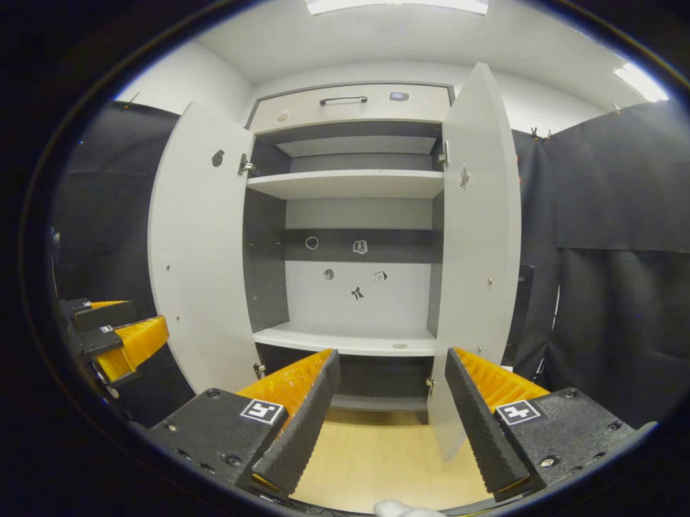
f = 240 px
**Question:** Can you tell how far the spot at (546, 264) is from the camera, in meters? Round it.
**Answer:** 0.80 meters

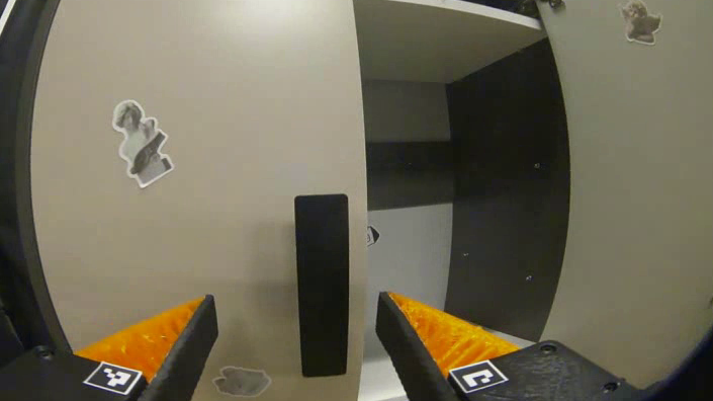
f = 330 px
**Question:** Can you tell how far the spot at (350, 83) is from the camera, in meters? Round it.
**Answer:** 0.21 meters

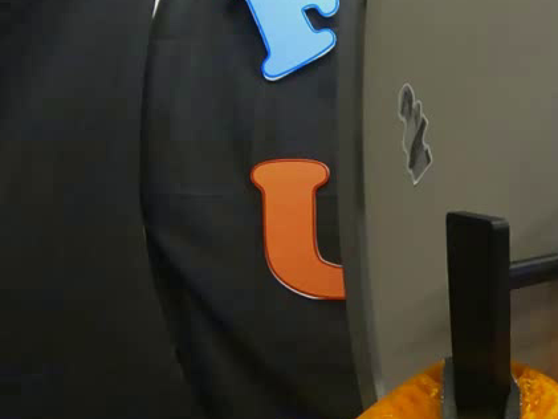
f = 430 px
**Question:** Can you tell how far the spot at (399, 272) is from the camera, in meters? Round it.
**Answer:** 0.25 meters

